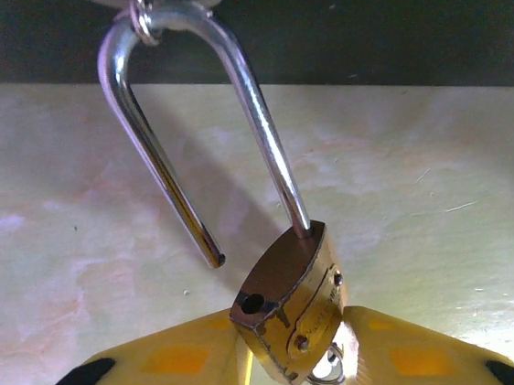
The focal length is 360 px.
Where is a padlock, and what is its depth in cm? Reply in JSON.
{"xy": [287, 308], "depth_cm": 7.4}
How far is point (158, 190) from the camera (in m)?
0.114
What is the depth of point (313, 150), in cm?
10.6
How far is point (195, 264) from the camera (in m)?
0.112
